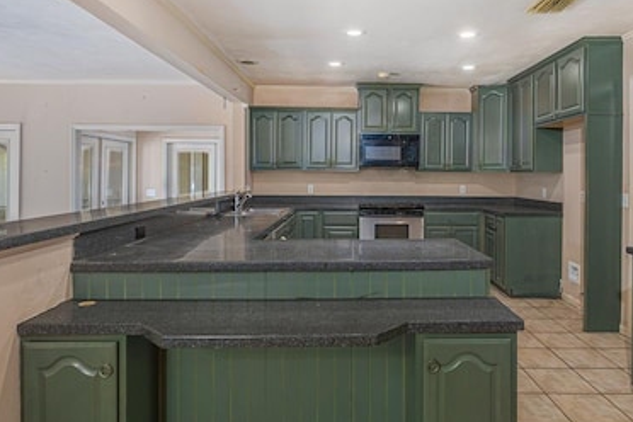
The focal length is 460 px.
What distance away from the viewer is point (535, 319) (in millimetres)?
3947

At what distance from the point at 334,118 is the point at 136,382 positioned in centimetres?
412

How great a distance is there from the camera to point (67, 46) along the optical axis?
430cm

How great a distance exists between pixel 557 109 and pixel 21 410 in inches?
163

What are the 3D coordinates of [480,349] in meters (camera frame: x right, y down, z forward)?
(0.62, 0.51, 1.69)

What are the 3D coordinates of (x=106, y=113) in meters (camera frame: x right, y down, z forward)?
(-2.53, -1.22, 5.78)

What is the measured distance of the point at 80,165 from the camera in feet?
19.7

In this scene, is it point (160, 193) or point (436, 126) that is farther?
point (160, 193)

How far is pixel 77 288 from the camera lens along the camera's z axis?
2126mm

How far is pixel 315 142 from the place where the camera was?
5535 millimetres

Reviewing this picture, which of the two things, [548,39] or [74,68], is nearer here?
[548,39]

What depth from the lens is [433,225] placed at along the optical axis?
5224 millimetres

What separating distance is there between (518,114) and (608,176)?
1646mm

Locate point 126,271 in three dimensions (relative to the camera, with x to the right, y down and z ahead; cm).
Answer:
(-81, 25, 210)

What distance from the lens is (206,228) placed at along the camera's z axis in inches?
133

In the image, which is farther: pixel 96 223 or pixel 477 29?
pixel 477 29

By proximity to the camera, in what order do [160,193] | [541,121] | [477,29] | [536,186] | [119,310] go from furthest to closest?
[160,193] → [536,186] → [541,121] → [477,29] → [119,310]

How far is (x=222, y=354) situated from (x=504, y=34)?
9.98 feet

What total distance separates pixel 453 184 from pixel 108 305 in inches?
184

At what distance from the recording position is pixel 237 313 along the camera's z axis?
190cm

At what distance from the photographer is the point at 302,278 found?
6.77 feet

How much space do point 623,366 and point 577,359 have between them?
277mm

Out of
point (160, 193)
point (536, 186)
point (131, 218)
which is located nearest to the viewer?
point (131, 218)
